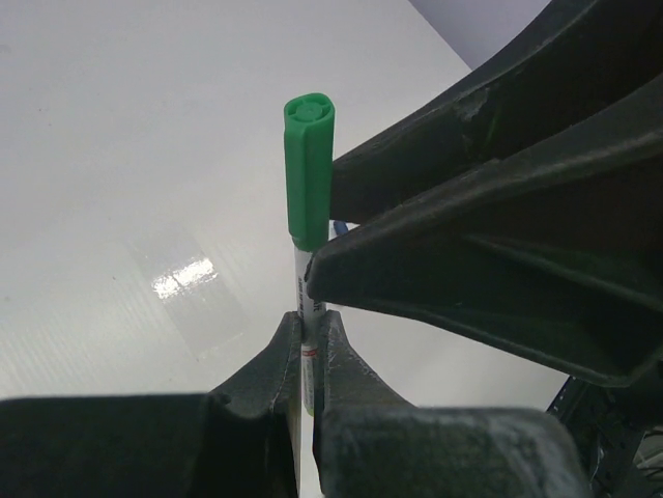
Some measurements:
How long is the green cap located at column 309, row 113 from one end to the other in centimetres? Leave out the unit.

4.2

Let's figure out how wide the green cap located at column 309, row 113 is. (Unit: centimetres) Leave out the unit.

1.1

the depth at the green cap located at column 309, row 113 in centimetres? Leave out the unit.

9.4

